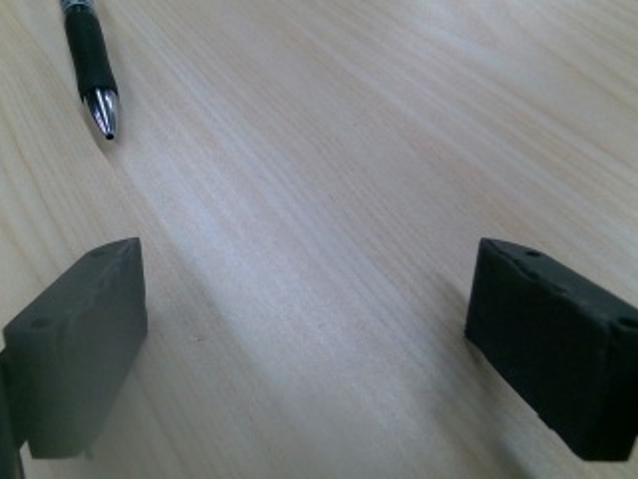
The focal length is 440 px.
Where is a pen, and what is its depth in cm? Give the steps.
Pixel: (94, 76)
Edge pixels: (75, 72), (108, 63)
Apparent size = sqrt((108 - 75)^2 + (72 - 63)^2) = 34 px
True size ≈ 1.1 cm
Depth = focal length * true size / apparent size = 440 * 1.1 / 34 = 14.2 cm
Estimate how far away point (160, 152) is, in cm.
13.0
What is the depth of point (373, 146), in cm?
13.0
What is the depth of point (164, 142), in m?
0.132
